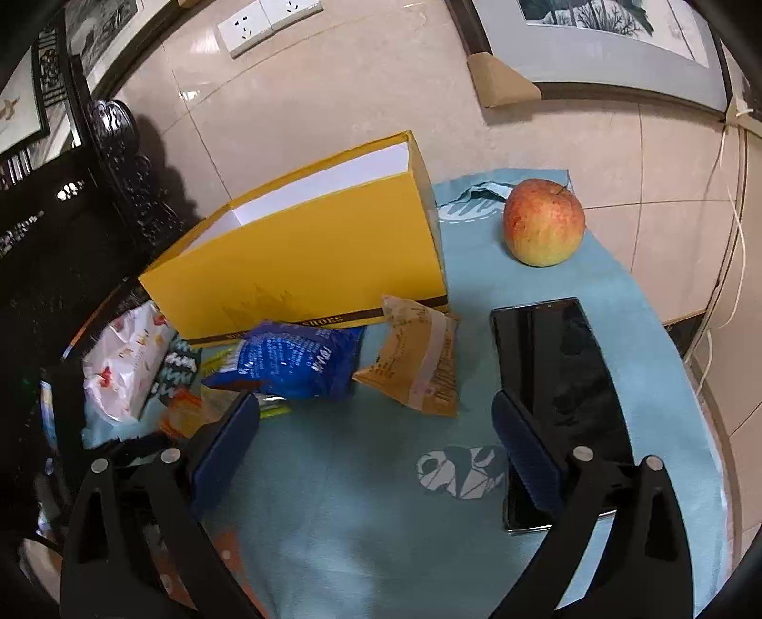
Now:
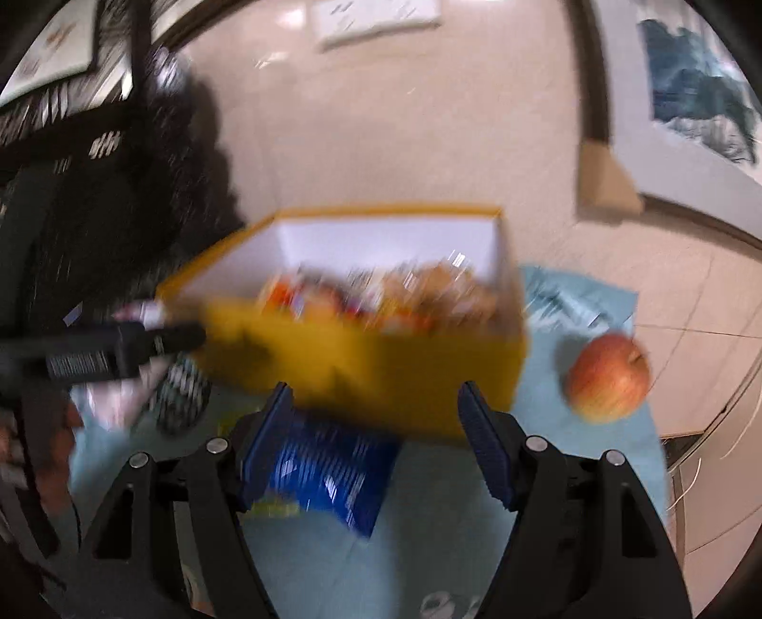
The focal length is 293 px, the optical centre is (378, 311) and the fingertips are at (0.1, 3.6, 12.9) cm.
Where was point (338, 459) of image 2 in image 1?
[301, 338]
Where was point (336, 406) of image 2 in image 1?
[299, 312]
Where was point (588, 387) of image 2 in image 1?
[519, 229]
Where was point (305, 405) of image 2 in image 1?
[272, 318]
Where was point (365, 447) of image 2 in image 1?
[328, 331]
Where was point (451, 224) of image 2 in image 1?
[372, 157]
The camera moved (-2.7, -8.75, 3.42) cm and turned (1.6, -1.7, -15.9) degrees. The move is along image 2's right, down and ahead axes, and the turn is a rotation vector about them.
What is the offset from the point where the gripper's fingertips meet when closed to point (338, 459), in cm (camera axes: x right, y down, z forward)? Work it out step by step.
Same point in image 1: (301, 338)
Lens distortion: too large to triangulate
Depth by eye ~ 17.2 cm
Right of the camera ~ -2.6 cm
Down from the camera ~ 9.7 cm
From the fingertips = (right, down, depth) - fingertips = (-2.6, 9.7, 17.2) - (0.1, 3.6, 12.9) = (-2.7, 6.1, 4.3) cm
Would closing now pinch that exact spot? no
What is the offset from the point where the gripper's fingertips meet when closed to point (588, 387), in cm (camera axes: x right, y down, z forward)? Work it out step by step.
Same point in image 1: (519, 229)
Lens distortion: too large to triangulate
Depth by eye ~ 17.8 cm
Right of the camera ~ 16.3 cm
Down from the camera ~ 5.9 cm
From the fingertips = (right, down, depth) - fingertips = (16.3, 5.9, 17.8) - (0.1, 3.6, 12.9) = (16.2, 2.3, 4.9) cm
Would closing now pinch that exact spot? no
